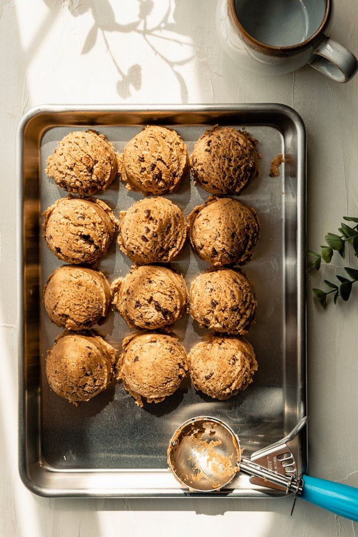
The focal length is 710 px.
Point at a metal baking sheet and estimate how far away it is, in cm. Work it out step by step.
Location: (112, 416)
Endpoints: (117, 493), (213, 107)
Apparent size = √((213 − 117)² + (493 − 107)²) = 398 px
Real size ≈ 33.4 cm
Distance = focal length × real size ÷ apparent size = 710 × 33.4 ÷ 398 = 59.6 cm
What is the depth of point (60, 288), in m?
0.558
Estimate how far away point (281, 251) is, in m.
0.592
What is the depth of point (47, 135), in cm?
59.4
